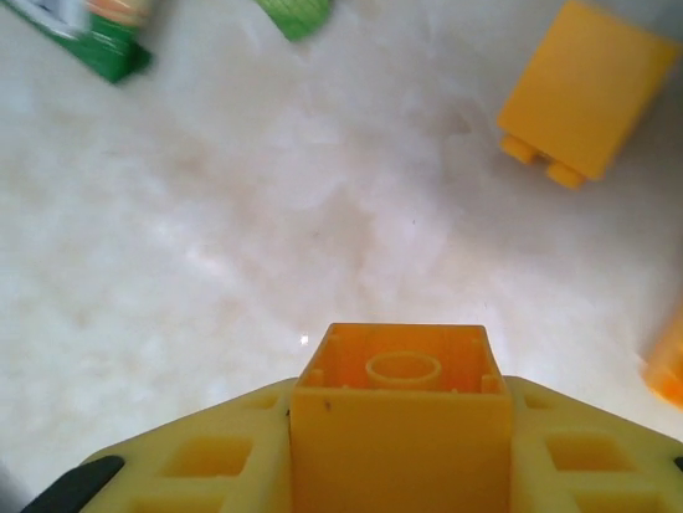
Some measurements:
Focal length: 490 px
**Question:** Which side, left or right, should the arm veer to avoid clipping the orange lego at (586, 87)?
**Answer:** left

**Question:** Suppose the orange lego at (586, 87) moved straight down the image without any sideways drift. Would it end up in the right half of the frame?
**Answer:** yes

